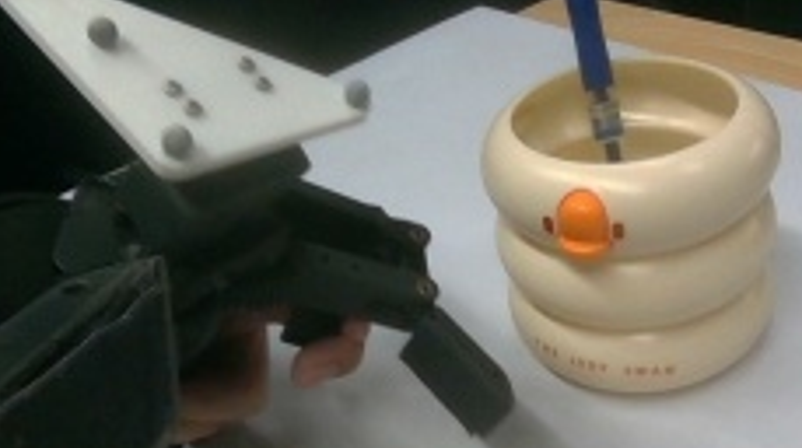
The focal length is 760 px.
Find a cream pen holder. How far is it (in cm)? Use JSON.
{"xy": [639, 236], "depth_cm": 23.6}
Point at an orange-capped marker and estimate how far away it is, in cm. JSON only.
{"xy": [586, 239], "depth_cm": 23.8}
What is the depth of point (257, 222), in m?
0.22
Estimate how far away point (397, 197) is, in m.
0.44
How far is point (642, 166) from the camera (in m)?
0.23
